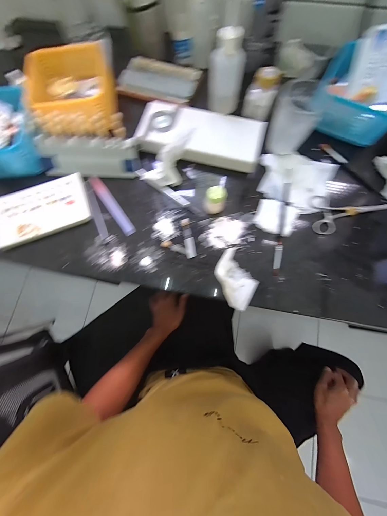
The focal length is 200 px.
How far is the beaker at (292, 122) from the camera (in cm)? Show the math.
Edge pixels: (305, 80), (284, 155)
Actual span ≈ 12.9 cm
Span in pixels = √((305 - 284)² + (155 - 80)²) = 78 px
Depth = focal length × actual span / span in pixels = 200 × 12.9 / 78 = 33.1 cm
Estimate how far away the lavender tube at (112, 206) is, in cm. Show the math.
Edge pixels: (91, 177), (132, 234)
Actual span ≈ 12.5 cm
Span in pixels = √((132 - 91)² + (234 - 177)²) = 70 px
Depth = focal length × actual span / span in pixels = 200 × 12.5 / 70 = 35.7 cm
